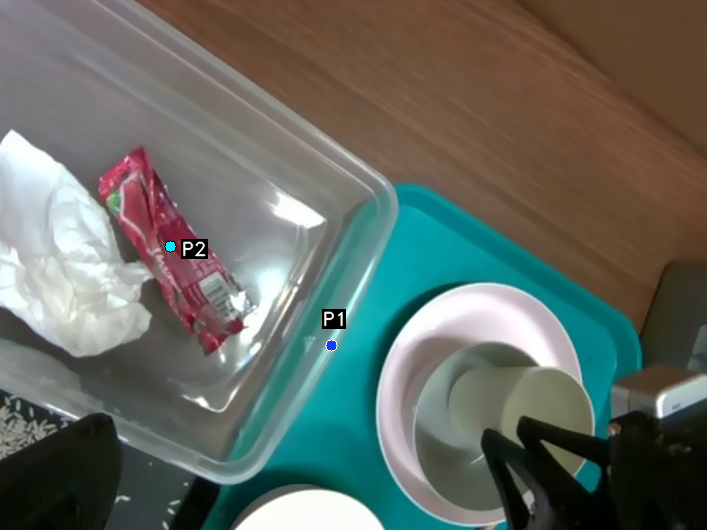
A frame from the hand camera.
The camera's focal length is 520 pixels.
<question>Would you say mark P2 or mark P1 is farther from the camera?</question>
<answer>mark P2</answer>
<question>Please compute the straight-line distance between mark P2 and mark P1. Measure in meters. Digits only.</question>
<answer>0.131</answer>
